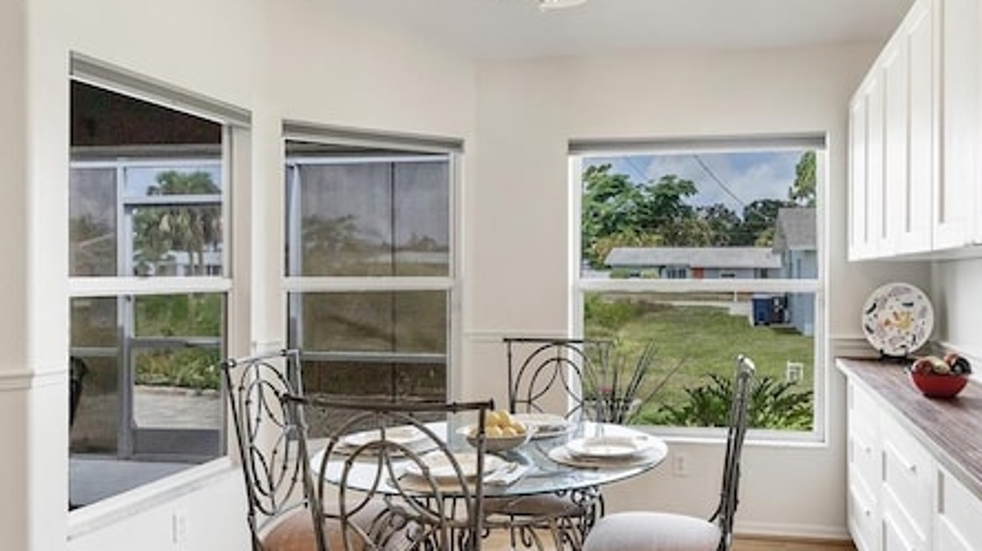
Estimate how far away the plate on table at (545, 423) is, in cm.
293.4
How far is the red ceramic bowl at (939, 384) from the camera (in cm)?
270.3
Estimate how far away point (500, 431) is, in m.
2.406
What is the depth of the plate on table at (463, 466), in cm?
227.5
